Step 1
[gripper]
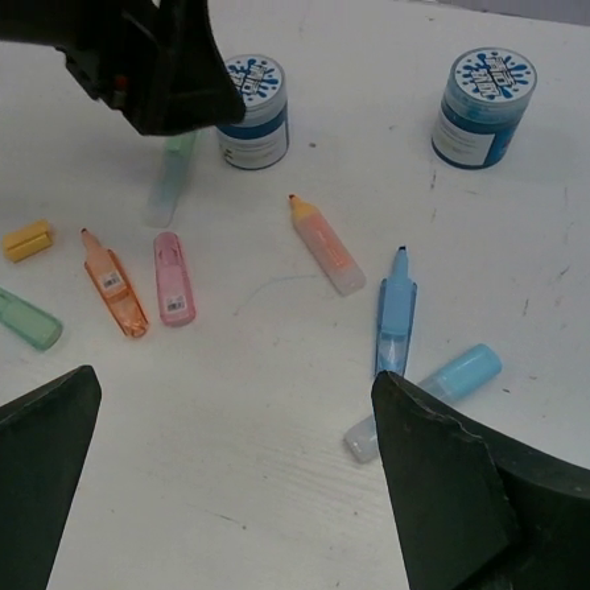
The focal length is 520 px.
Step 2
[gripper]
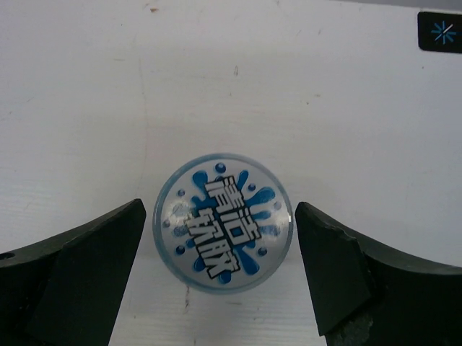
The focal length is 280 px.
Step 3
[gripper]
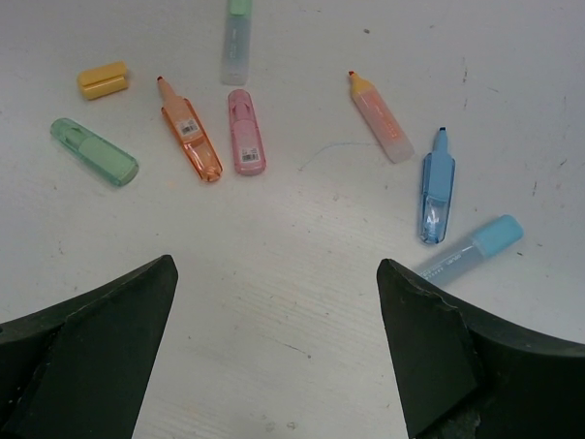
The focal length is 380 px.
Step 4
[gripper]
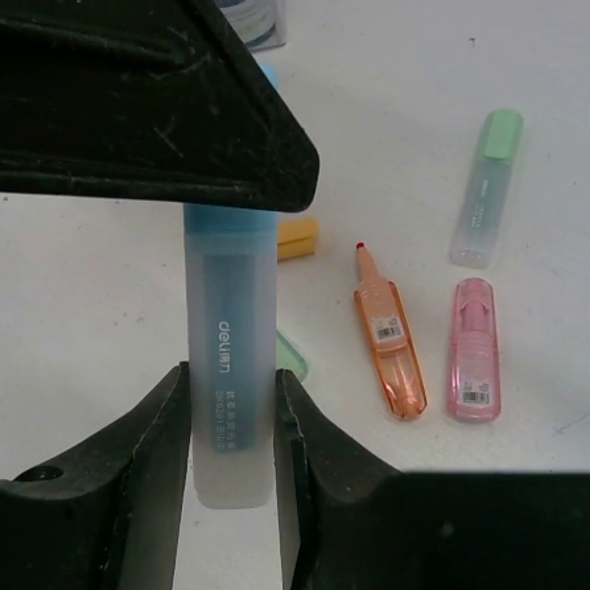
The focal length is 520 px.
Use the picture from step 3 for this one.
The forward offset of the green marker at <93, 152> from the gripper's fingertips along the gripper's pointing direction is 16.1 centimeters.
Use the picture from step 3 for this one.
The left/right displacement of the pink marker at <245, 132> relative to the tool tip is 3.5 centimeters to the left.
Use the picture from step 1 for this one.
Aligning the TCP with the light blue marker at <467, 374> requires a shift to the right.
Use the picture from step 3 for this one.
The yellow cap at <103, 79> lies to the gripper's left.
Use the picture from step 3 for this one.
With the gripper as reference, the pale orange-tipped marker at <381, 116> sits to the right.
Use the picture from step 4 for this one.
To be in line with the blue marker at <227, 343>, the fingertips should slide 0.1 centimeters to the left.
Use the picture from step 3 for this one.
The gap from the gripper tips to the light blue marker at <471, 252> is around 21.6 centimeters.
